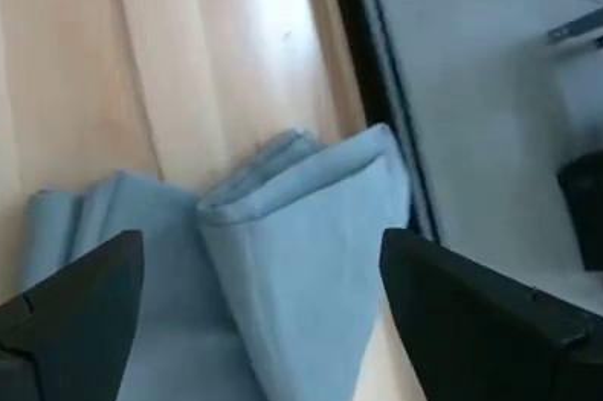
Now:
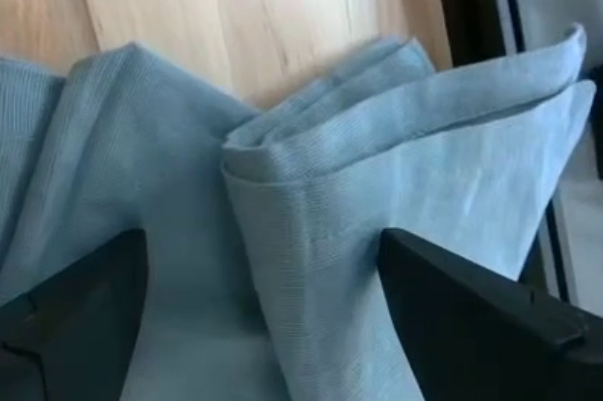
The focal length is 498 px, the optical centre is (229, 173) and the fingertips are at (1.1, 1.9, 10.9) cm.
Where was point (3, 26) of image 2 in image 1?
[105, 128]
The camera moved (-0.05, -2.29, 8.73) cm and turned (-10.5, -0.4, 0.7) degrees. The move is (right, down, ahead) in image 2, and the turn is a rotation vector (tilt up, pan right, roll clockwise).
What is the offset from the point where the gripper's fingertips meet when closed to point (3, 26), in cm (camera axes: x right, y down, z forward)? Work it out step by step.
Match in image 1: (105, 128)
Lens distortion: small
Without the rotation = (105, 128) rotated by (10.5, 0.4, -0.7) degrees = (103, 35)
Shift in x = 103 - 3 = 100 px
Pixels from centre = 103 - 229 = -126 px
Depth = (focal length × move right - pixels from centre × move ahead) / shift = (498 × (-0.05) - (-126) × 8.73) / 100 = (-24.9 - (-1099.98)) / 100 = 1075.08 / 100 = 10.8 cm
Right of the camera = (x - centre x) × depth / focal length = (3 - 229) × 10.8 / 498 = -4.9 cm
Down from the camera = (y - centre y) × depth / focal length = (26 - 173) × 10.8 / 498 = -3.2 cm
From the fingertips = (right, down, depth) - fingertips = (-4.9, -3.2, 10.8) - (1.1, 1.9, 10.9) = (-6.0, -5.1, -0.1) cm
Is that point where the fingertips would close? no
